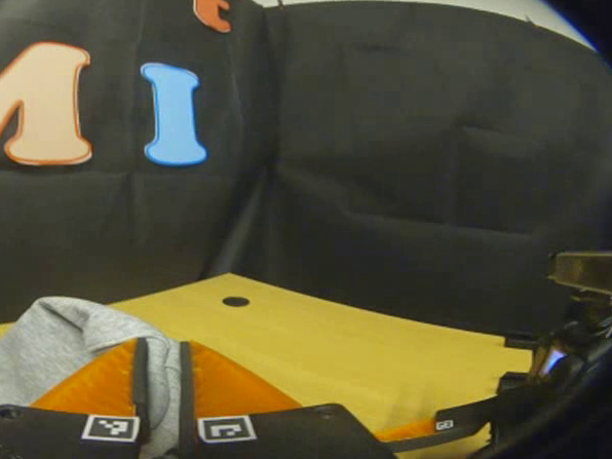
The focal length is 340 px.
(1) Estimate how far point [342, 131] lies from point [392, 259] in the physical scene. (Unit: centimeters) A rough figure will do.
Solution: Approximately 51 centimeters
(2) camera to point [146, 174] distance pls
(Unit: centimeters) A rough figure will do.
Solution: Approximately 67 centimeters
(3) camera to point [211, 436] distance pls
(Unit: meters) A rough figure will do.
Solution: Approximately 0.06 meters
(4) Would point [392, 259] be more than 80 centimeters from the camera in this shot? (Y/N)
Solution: Y
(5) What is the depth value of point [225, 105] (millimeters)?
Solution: Approximately 956 millimeters
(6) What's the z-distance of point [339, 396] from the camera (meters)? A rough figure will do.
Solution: Approximately 0.44 meters
